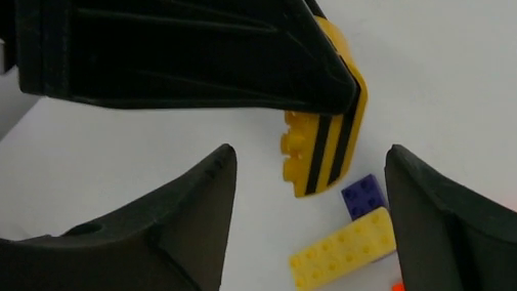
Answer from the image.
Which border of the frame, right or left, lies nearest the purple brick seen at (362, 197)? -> Right
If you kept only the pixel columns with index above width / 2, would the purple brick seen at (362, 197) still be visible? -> Yes
